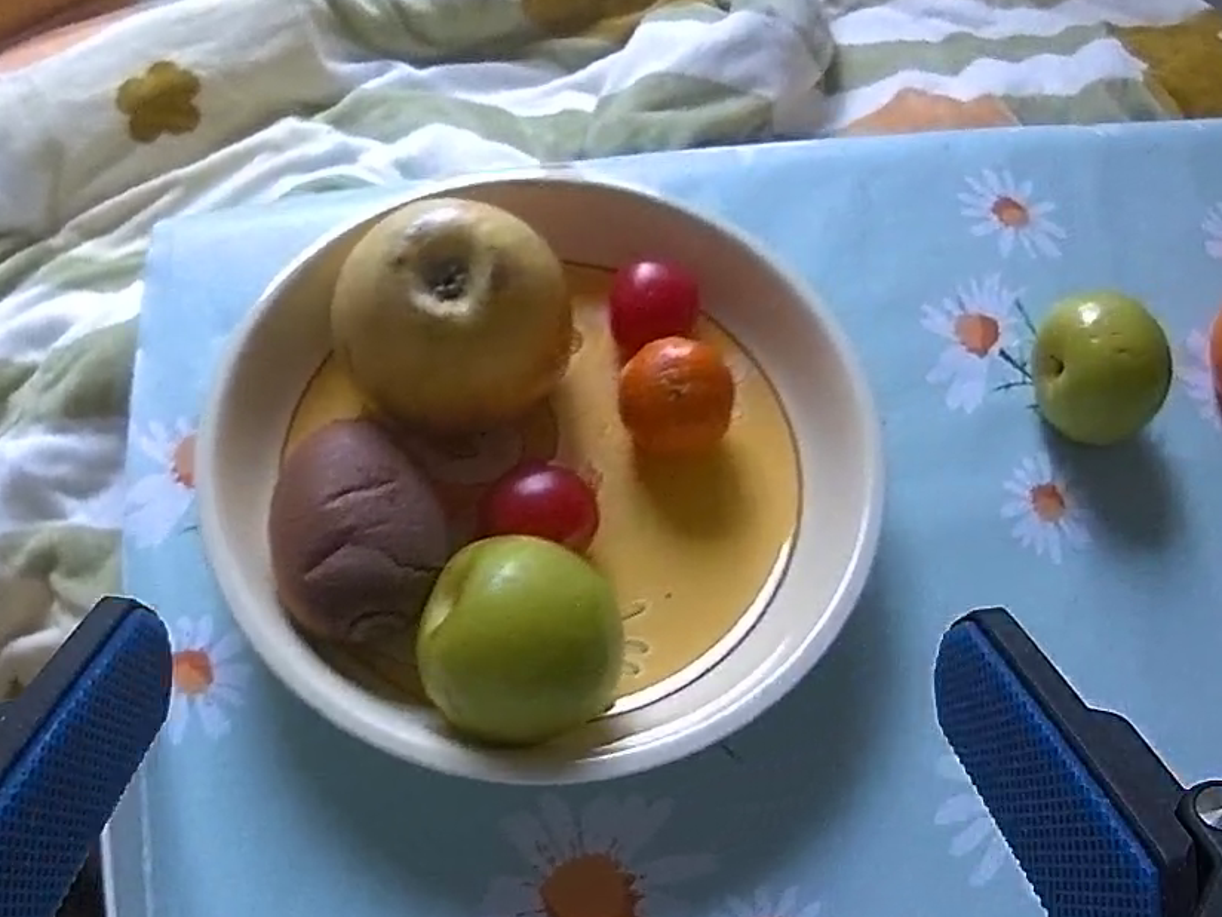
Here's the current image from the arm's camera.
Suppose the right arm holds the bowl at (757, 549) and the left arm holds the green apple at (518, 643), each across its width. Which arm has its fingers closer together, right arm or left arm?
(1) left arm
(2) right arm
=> 1
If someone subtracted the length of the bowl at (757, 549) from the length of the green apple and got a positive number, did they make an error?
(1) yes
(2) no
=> 1
